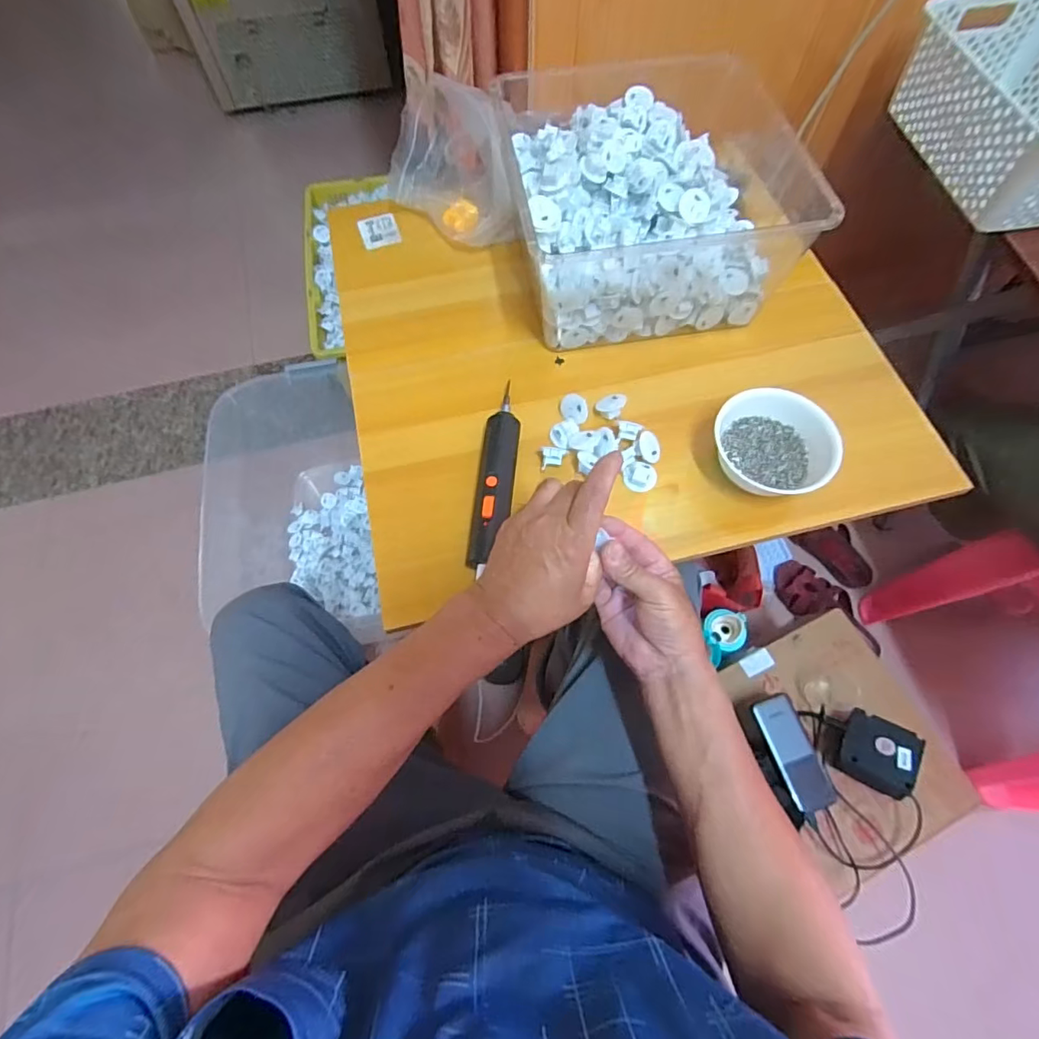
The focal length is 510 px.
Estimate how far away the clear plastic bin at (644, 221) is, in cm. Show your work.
Edge pixels: (526, 247), (843, 205)
True span across the line of sight: about 37.6 cm
Apparent span = sqrt((843 - 526)^2 + (247 - 205)^2) = 320 px
Distance = focal length * true span / apparent span = 510 * 37.6 / 320 = 59.9 cm
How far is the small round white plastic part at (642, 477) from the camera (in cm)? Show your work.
Edge pixels: (622, 477), (657, 477)
True span across the line of sight: about 3.6 cm
Apparent span = 657 - 622 = 35 px
Distance = focal length * true span / apparent span = 510 * 3.6 / 35 = 52.5 cm
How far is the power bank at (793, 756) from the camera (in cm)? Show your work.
Edge pixels: (766, 698), (822, 810)
True span across the line of sight: about 15.4 cm
Apparent span = sqrt((822 - 766)^2 + (810 - 698)^2) = 125 px
Distance = focal length * true span / apparent span = 510 * 15.4 / 125 = 62.8 cm
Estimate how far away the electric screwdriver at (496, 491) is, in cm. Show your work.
Edge pixels: (509, 381), (481, 571)
True span across the line of sight: about 18.7 cm
Apparent span = sqrt((509 - 481)^2 + (571 - 381)^2) = 192 px
Distance = focal length * true span / apparent span = 510 * 18.7 / 192 = 49.7 cm
